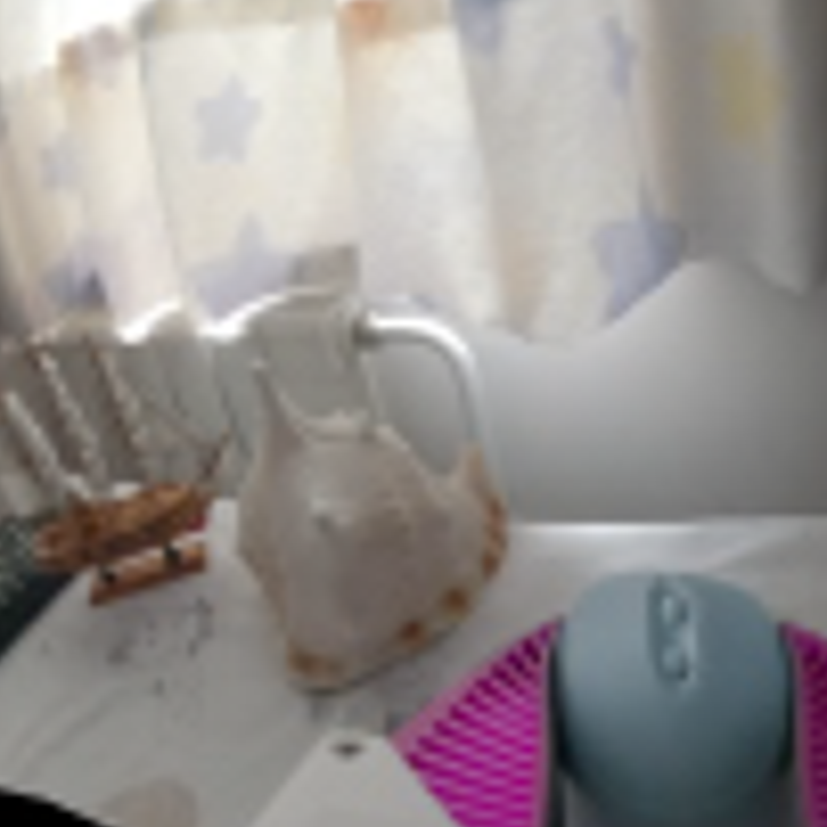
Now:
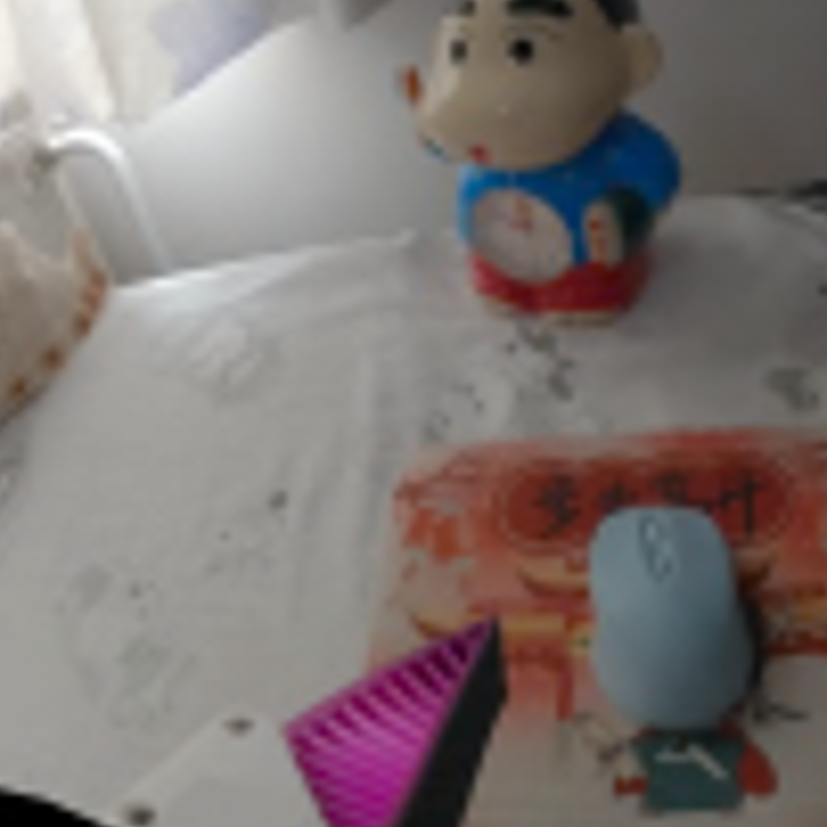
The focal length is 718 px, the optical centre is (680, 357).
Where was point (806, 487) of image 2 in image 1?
out of view
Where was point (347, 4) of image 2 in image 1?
[815, 266]
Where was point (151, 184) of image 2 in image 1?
[497, 398]
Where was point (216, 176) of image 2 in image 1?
[579, 402]
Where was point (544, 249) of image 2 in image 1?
out of view
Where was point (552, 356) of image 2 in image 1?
out of view
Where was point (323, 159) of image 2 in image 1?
[708, 405]
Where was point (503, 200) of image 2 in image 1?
out of view
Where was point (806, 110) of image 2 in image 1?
out of view
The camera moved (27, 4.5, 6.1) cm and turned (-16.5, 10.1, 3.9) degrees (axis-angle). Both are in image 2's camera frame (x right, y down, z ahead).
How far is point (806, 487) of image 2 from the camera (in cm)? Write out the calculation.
Same point in image 1: out of view, so can't triangulate
Depth by eye: about 34.7 cm
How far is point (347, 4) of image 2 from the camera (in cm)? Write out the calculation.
Same point in image 1: (815, 266)
Lens distortion: too large to triangulate
Depth by eye: about 49.6 cm
